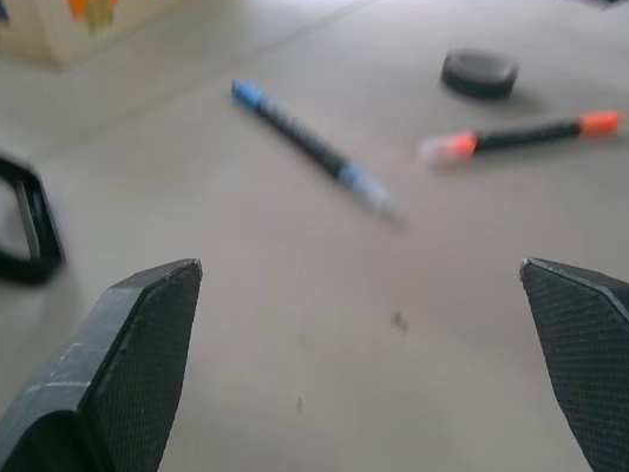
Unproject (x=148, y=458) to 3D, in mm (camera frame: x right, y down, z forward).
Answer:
(-25, 34, 69)

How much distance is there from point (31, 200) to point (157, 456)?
0.602 feet

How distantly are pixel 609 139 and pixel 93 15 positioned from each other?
369 mm

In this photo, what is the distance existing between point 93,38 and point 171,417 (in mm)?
355

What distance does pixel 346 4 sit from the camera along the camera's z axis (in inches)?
18.10

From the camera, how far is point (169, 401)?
0.079 meters

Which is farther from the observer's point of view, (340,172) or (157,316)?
(340,172)

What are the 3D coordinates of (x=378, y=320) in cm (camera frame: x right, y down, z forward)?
(2.4, 3.2, 17.7)

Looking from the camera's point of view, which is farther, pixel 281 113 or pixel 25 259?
pixel 281 113

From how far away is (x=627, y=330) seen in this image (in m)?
0.069

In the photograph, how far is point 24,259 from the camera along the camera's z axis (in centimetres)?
18.1

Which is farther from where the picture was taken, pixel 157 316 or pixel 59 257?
pixel 59 257

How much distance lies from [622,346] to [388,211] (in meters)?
0.161

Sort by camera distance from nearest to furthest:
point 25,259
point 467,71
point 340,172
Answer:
point 25,259 < point 340,172 < point 467,71

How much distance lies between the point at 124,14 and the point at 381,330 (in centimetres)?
34.0

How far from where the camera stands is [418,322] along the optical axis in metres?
0.175

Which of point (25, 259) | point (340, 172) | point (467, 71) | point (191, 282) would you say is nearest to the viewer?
point (191, 282)

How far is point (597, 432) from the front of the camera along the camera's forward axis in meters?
0.073

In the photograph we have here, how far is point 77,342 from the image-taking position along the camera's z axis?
0.064m

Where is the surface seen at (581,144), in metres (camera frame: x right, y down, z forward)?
(0.166, -0.057, 0.290)

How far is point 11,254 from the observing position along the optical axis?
0.177 meters

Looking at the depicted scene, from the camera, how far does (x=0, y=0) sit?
31.6 cm

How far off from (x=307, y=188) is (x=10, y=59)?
0.881ft
